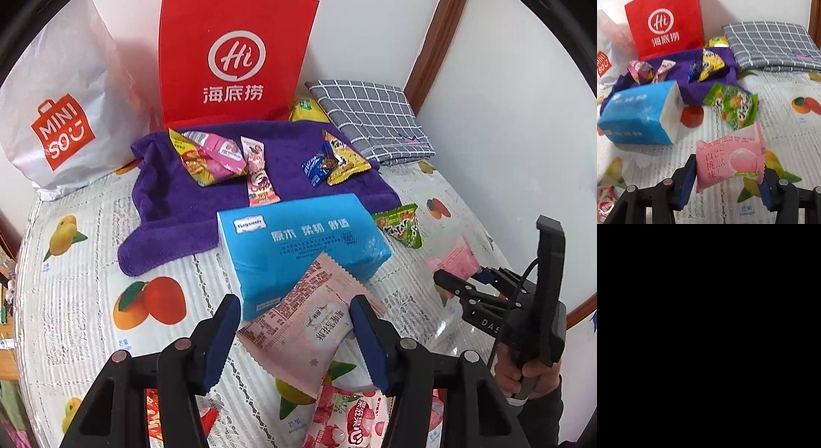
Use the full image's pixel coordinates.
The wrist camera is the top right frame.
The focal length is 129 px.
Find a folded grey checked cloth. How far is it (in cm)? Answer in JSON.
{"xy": [773, 45], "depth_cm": 32.5}
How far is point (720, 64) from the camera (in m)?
0.241
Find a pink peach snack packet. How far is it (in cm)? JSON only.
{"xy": [729, 162], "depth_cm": 8.9}
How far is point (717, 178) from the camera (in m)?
0.088
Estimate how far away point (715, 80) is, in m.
0.270
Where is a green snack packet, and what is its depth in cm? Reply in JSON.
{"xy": [733, 105], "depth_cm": 17.9}
